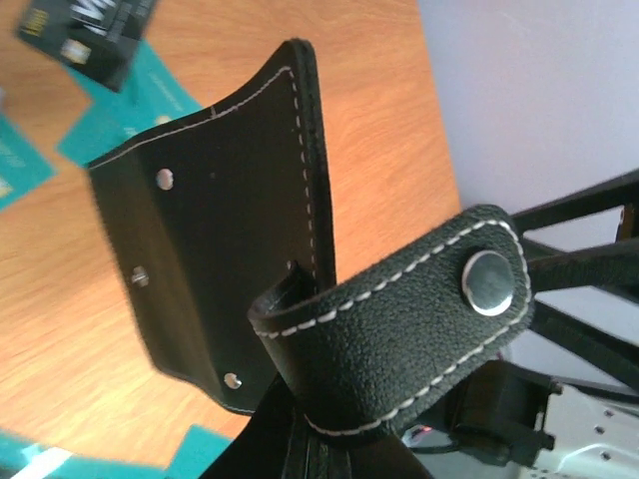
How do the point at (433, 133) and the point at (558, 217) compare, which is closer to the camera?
The point at (558, 217) is nearer the lens.

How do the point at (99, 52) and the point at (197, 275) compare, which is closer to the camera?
The point at (197, 275) is nearer the lens.

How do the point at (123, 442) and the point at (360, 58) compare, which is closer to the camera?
The point at (123, 442) is nearer the lens.

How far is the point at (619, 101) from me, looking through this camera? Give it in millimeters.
Its depth is about 459 mm.

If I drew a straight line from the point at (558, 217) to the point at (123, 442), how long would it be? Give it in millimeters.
274 mm or so.

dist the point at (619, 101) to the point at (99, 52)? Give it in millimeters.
Somewhere around 541 mm.

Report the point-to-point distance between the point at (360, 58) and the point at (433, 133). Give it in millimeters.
Roughly 168 mm in a straight line.

